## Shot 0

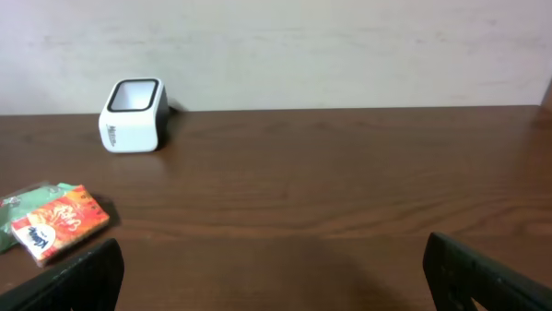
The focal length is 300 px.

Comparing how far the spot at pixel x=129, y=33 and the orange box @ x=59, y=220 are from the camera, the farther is the spot at pixel x=129, y=33.
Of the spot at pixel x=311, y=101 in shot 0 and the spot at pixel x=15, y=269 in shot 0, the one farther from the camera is the spot at pixel x=311, y=101 in shot 0.
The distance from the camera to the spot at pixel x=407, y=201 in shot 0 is 0.36 metres.
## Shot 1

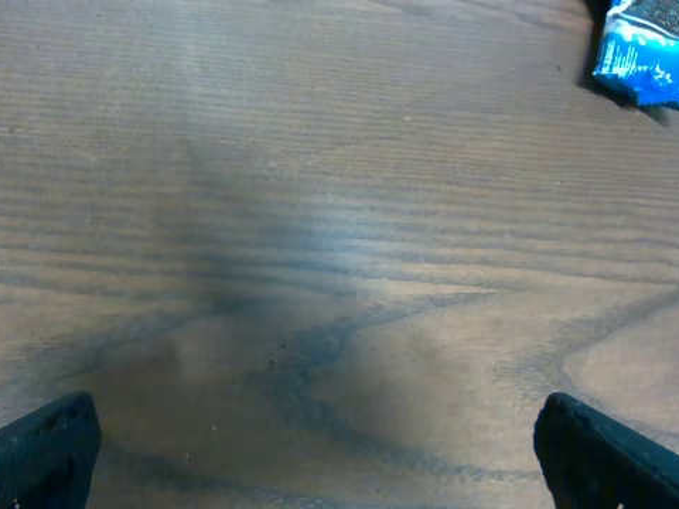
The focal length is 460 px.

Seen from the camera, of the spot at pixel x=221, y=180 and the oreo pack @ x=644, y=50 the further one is the oreo pack @ x=644, y=50.
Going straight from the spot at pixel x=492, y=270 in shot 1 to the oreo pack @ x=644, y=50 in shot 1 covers 0.18 metres.
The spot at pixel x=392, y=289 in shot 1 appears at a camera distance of 0.20 metres.
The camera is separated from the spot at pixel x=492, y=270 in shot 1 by 0.22 metres.
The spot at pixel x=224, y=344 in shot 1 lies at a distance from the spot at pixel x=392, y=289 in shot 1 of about 0.07 metres.
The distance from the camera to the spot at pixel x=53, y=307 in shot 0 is 0.06 metres.
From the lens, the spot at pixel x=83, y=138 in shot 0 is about 0.51 metres away.
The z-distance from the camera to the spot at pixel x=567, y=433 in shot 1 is 0.09 metres.
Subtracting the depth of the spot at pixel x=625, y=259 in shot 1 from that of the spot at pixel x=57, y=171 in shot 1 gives -0.05 metres.
